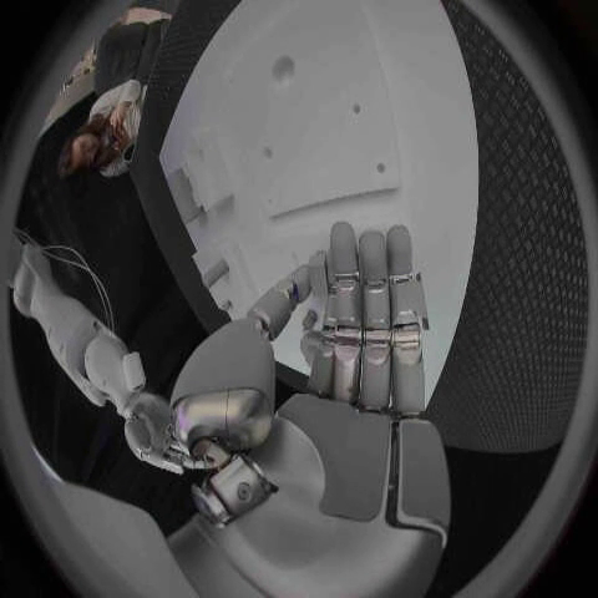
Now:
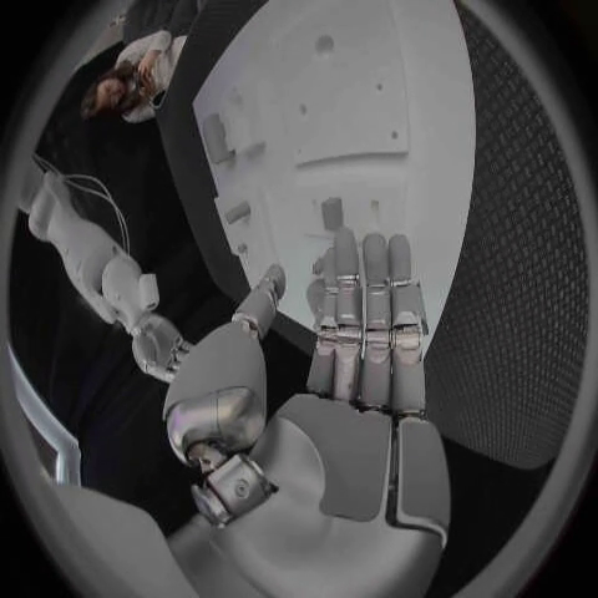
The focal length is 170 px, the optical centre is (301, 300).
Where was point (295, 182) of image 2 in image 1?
[271, 236]
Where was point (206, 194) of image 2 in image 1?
[185, 251]
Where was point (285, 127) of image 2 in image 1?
[252, 175]
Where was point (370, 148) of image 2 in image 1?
[353, 189]
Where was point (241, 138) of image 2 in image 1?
[207, 193]
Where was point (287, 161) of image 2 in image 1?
[259, 213]
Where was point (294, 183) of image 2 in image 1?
[270, 237]
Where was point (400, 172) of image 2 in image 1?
[391, 210]
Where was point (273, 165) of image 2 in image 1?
[245, 218]
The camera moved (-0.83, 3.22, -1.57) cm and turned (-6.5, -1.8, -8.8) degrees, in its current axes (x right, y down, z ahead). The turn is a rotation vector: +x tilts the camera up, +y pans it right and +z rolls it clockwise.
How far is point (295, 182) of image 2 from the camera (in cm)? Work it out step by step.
In image 1: (271, 236)
Lens distortion: too large to triangulate
Depth ≈ 16.7 cm
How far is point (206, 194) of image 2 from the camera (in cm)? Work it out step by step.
In image 1: (185, 251)
Lens distortion: too large to triangulate
Depth ≈ 31.7 cm
